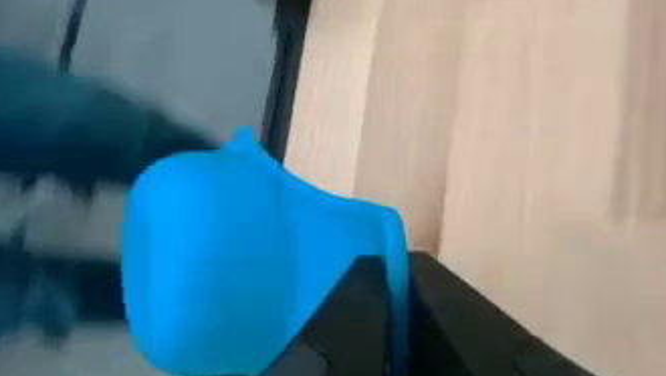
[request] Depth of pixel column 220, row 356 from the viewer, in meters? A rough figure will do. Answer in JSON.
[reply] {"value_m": 0.14}
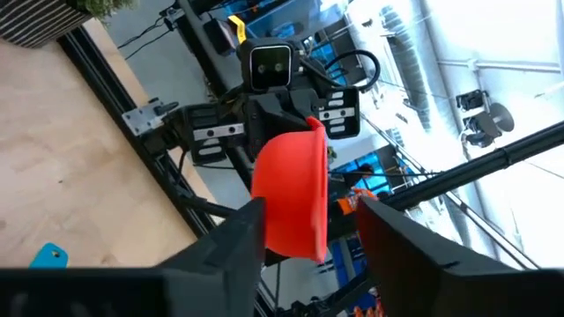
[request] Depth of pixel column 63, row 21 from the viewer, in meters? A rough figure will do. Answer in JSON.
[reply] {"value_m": 0.43}
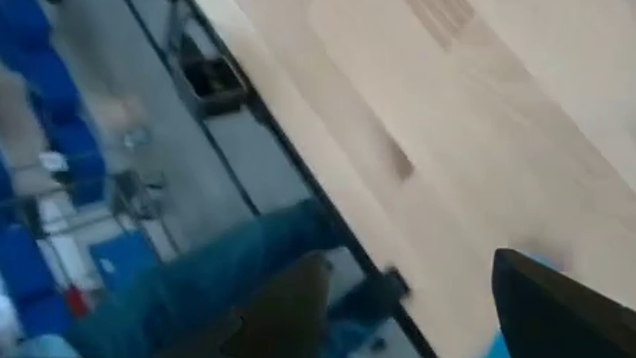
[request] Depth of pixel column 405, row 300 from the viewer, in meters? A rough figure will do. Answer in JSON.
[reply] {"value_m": 0.32}
